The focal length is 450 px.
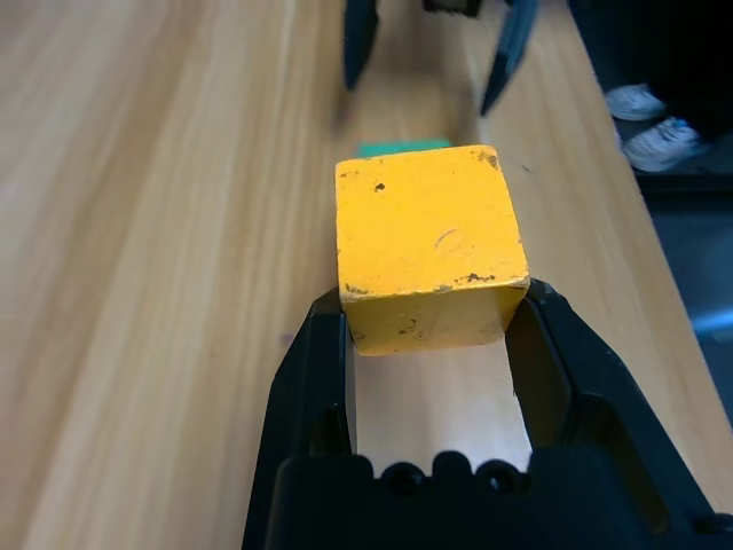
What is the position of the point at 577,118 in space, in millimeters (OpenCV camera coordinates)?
(144, -108, 308)

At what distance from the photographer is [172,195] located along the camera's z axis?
10.90 inches

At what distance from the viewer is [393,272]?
4.02 inches

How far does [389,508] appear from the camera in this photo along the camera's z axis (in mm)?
57

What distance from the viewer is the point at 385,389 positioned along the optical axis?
0.216 meters

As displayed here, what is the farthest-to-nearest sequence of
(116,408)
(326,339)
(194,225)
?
1. (194,225)
2. (116,408)
3. (326,339)

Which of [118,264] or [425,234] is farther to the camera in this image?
[118,264]

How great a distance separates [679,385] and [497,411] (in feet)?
0.293

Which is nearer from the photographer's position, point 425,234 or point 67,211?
point 425,234

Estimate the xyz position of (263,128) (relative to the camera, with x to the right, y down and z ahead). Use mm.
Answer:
(-70, -100, 306)

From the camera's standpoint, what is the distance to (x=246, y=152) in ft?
0.967

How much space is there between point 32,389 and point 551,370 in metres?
0.237

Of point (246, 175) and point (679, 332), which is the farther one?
point (246, 175)

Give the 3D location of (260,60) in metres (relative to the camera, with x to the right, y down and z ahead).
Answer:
(-0.081, -0.164, 0.342)

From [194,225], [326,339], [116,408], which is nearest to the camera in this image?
[326,339]

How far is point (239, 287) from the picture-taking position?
245 mm

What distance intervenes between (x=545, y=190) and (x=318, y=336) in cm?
22.4

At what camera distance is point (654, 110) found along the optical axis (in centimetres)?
126.8

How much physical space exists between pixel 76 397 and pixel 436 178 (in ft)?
0.669

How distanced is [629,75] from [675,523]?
164.9 centimetres

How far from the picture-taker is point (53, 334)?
0.231 meters

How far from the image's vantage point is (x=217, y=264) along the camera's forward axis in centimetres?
25.2

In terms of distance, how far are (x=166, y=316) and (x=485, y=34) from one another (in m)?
0.313
